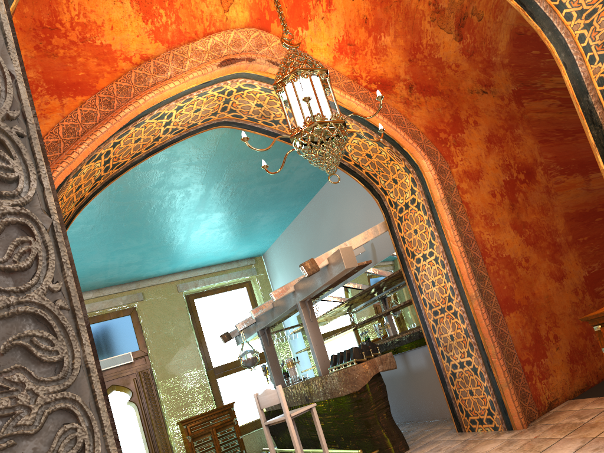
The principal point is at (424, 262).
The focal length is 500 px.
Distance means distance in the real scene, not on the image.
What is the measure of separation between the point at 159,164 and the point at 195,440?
6.32m

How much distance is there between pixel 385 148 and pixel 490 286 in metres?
2.05

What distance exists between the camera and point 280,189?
8606mm

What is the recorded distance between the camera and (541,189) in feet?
22.2

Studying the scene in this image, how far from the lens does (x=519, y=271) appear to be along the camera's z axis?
613 cm

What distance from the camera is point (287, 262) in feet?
37.1

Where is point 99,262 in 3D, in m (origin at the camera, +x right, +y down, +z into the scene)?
(-5.79, 0.00, 8.98)

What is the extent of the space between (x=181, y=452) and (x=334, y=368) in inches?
243

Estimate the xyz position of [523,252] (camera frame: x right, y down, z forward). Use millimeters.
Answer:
(1247, -129, 6255)

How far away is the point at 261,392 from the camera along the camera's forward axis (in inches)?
461

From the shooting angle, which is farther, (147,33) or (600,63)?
(147,33)

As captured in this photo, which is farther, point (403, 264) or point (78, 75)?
point (403, 264)

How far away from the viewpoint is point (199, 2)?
15.0 ft

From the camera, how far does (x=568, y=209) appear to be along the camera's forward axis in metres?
6.97

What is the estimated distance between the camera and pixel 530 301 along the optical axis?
239 inches

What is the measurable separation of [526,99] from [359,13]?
2.76 m

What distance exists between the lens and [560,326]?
6213 mm

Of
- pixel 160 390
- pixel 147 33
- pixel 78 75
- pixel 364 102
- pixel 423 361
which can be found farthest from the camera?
pixel 160 390

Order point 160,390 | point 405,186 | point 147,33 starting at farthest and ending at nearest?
1. point 160,390
2. point 405,186
3. point 147,33

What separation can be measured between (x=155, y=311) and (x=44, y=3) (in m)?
8.18

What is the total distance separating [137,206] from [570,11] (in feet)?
20.9

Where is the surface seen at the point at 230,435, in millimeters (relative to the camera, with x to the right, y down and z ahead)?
(-3962, 3611, 10518)

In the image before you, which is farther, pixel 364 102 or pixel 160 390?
pixel 160 390
